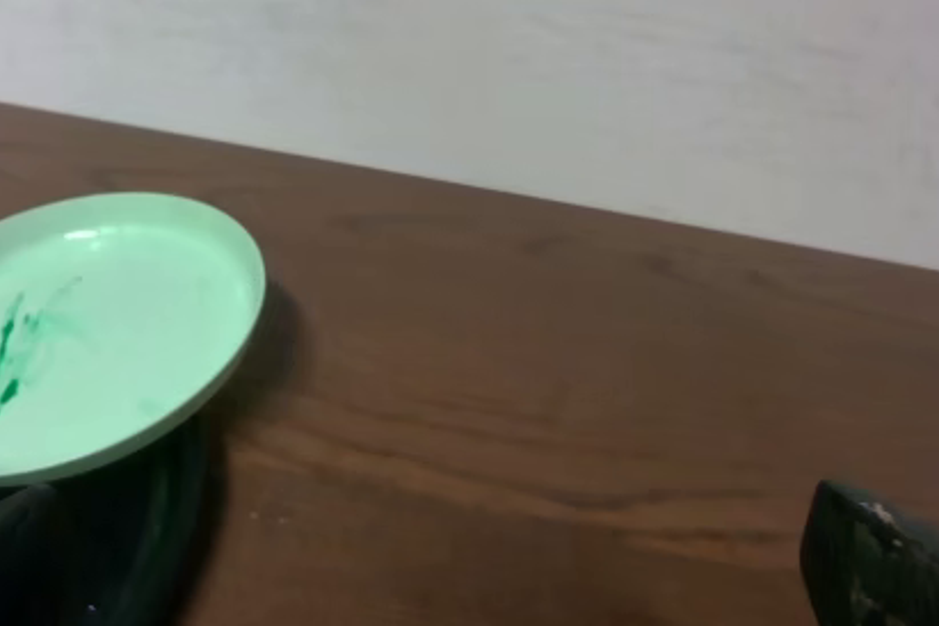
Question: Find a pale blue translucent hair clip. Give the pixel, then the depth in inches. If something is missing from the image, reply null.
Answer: null

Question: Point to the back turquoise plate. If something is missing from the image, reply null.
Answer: (53, 334)

